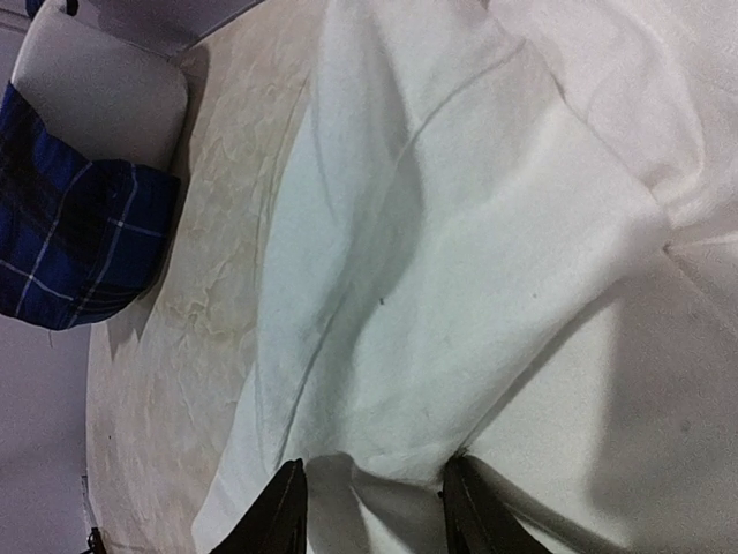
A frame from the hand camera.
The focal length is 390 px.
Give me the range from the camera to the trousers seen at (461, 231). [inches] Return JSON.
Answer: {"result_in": 3.9}
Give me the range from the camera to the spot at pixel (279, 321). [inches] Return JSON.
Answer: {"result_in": 5.5}
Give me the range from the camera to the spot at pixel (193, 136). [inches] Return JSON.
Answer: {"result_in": 10.4}
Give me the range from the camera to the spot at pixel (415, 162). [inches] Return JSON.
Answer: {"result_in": 4.3}
